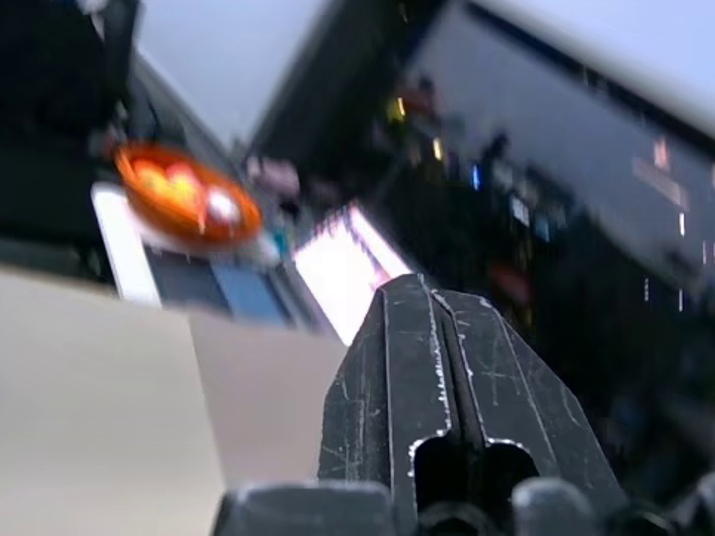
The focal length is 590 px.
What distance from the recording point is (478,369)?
0.228 feet

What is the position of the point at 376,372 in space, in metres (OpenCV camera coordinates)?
(0.002, 0.013, 0.071)

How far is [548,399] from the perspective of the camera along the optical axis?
66 millimetres

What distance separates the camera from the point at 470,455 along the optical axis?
0.06 metres

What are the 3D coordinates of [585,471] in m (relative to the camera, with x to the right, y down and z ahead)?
(0.024, 0.021, 0.059)

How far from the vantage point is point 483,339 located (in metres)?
0.07

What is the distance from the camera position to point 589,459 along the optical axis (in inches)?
2.38

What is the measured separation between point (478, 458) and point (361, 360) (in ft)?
0.06

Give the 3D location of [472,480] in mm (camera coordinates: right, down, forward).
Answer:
(13, 23, 63)

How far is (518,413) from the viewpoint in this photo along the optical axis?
64mm

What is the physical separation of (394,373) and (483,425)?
12 mm

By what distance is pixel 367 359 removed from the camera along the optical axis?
7.3 centimetres

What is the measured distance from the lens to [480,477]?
0.206 feet

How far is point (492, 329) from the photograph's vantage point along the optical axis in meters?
0.08
